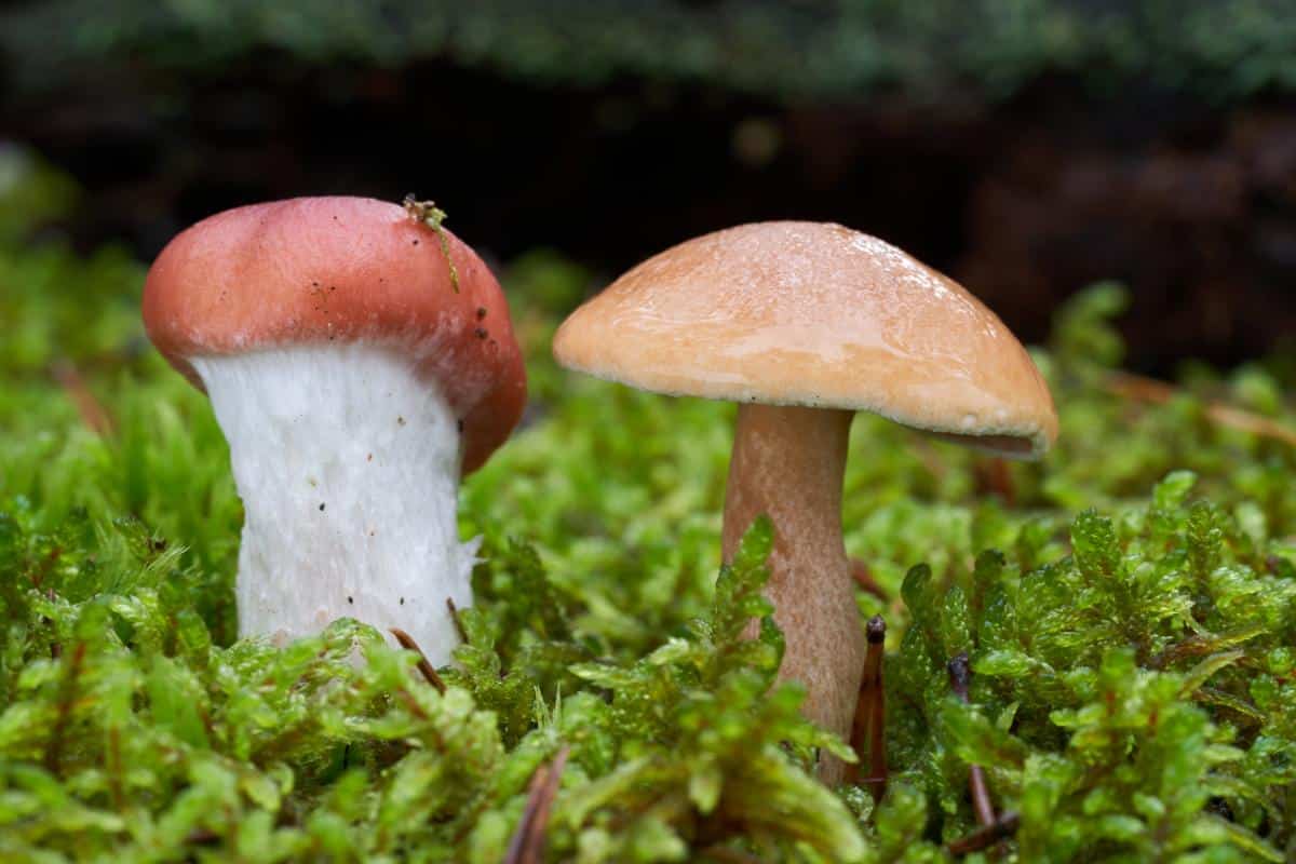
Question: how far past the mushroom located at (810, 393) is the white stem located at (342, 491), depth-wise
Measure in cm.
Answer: 2.2 cm

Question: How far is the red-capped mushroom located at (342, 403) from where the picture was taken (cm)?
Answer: 15.9 cm

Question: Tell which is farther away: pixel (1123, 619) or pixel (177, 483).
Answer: pixel (177, 483)

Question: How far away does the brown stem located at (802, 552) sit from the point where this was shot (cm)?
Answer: 16.5 cm

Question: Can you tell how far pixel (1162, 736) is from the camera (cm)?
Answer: 13.8 cm

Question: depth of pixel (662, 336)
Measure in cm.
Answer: 14.4 cm

